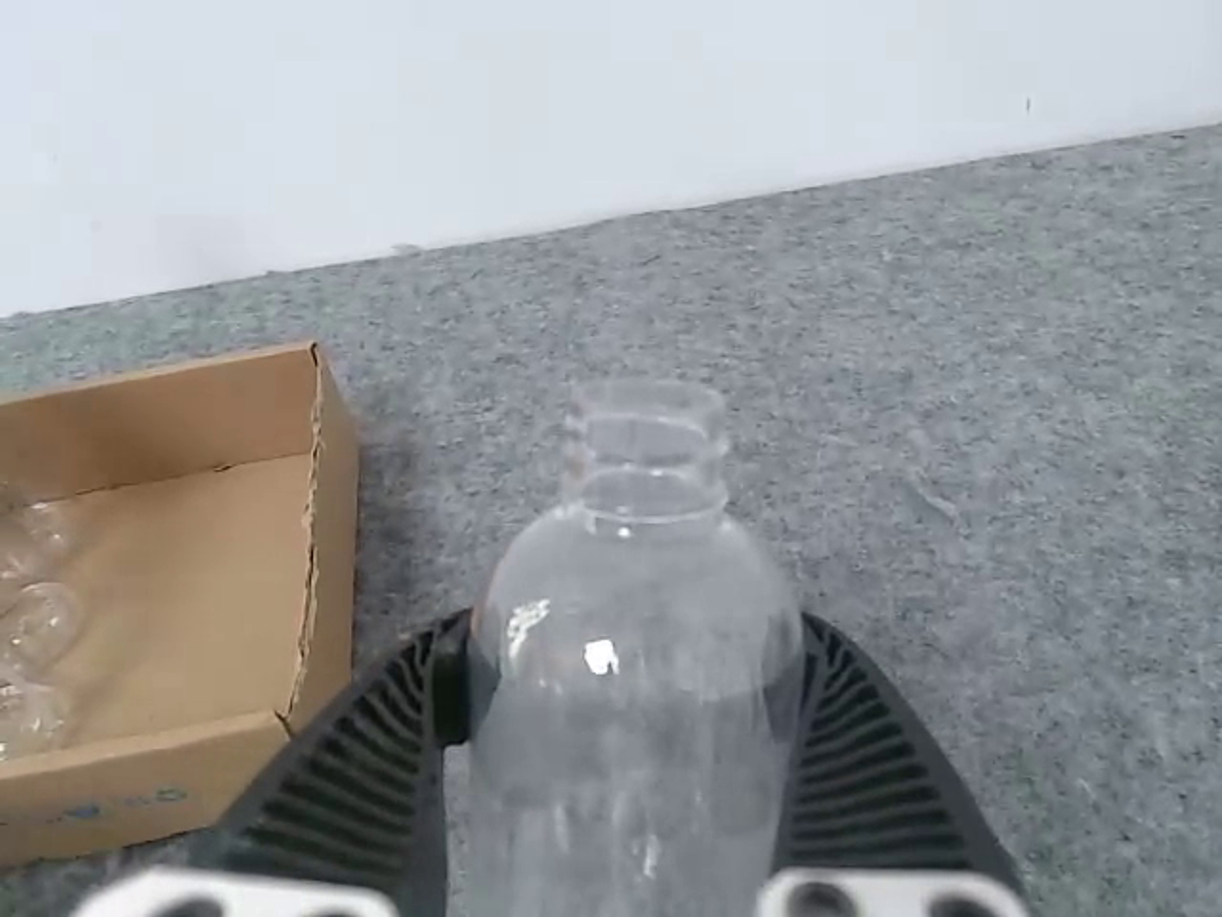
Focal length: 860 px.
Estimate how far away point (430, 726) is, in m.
0.103
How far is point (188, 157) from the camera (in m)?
0.415
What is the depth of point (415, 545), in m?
0.321
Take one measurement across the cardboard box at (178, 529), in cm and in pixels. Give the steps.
Actual size ≈ 16.2 cm
Edge pixels: (178, 365), (178, 831)
Size in pixels = 831 − 365 = 466 px
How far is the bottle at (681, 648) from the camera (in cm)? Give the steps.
Actual size ≈ 4.4 cm
Edge pixels: (468, 648), (800, 648)
Size in pixels = 800 − 468 = 332 px
Distance from the camera = focal length × actual size ÷ size in pixels = 860 × 4.4 ÷ 332 = 11.4 cm
